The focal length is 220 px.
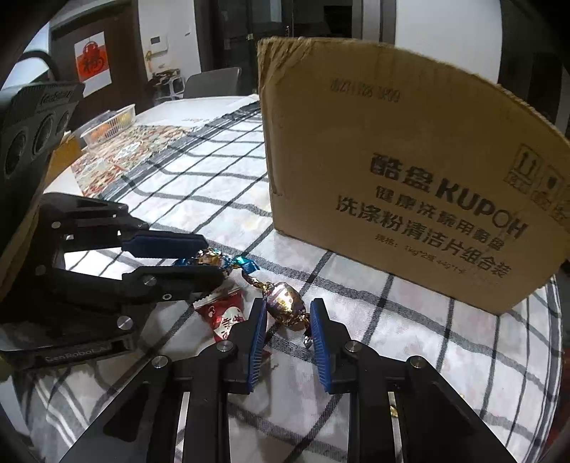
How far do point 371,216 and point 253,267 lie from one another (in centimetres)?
8.1

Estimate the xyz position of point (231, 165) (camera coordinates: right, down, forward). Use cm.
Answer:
(-7.7, -10.9, 27.8)

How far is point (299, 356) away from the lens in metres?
0.126

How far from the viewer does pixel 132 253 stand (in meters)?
0.111

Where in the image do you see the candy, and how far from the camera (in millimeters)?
(213, 256), 137 millimeters

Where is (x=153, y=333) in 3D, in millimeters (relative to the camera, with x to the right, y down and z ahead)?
(-101, 66, 132)

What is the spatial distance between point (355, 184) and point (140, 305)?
12.7 centimetres

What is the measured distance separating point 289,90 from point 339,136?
3.5 centimetres

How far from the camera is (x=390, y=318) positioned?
13.9cm

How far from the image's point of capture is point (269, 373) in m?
0.119

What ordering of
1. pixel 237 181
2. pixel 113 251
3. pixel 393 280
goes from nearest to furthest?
pixel 393 280 < pixel 113 251 < pixel 237 181

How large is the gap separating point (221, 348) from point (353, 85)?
0.124 meters

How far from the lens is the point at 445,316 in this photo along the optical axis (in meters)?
0.134

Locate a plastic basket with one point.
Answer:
[110,124]

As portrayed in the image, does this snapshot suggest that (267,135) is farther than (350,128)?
Yes

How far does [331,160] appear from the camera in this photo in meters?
0.113

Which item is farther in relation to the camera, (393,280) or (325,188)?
(393,280)

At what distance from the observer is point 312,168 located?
0.407 feet
